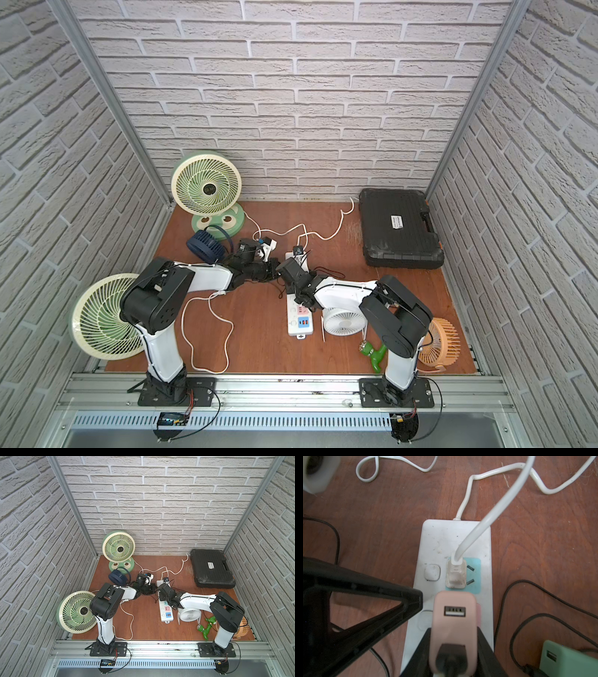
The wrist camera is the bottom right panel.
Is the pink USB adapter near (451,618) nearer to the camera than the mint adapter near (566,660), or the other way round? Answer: The pink USB adapter
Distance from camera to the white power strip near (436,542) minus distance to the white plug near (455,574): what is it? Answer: 1.0 inches
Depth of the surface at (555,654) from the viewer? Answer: 4.1 inches
